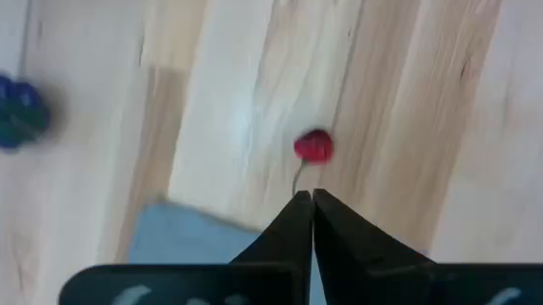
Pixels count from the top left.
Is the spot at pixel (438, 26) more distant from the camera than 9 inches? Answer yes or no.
no
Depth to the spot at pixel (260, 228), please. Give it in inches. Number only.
8
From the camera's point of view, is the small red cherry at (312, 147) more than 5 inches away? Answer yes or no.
yes
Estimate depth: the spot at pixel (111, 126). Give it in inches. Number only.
9
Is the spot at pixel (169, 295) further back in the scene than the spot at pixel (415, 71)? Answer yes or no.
no
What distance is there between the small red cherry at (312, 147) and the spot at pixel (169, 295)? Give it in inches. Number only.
6
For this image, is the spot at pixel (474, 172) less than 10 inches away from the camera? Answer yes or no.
yes
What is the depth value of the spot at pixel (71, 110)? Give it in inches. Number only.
9
